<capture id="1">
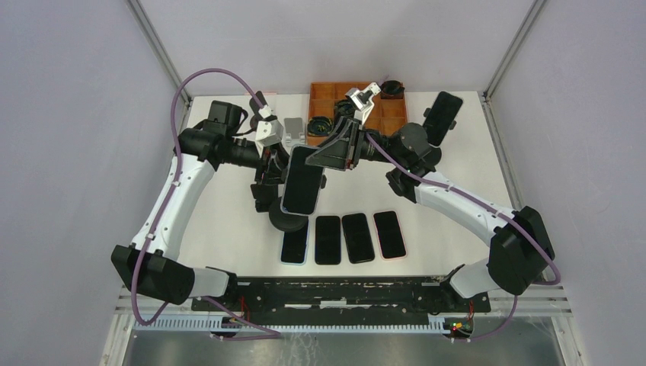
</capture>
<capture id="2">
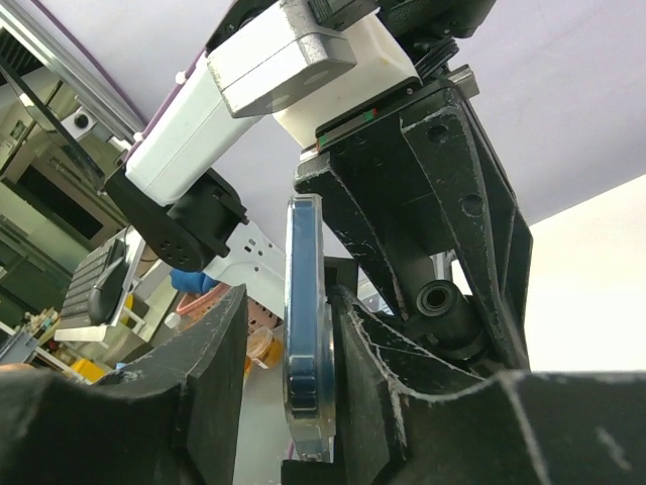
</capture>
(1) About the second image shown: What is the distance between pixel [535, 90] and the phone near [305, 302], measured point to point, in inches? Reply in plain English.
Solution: roughly 24.4 inches
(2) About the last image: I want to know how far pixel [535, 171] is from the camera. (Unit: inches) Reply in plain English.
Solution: 27.2 inches, roughly.
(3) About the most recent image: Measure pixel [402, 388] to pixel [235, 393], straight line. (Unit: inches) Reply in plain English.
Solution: Somewhere around 2.3 inches.
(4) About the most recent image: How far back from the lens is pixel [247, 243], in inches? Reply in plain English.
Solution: Roughly 17.9 inches.
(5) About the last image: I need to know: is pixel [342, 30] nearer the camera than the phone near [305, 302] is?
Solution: no
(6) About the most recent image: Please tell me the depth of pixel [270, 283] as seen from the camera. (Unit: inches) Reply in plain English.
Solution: The camera is 18.2 inches from pixel [270, 283].
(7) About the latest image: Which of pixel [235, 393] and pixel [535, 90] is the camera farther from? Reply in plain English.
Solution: Pixel [535, 90], I'd say.
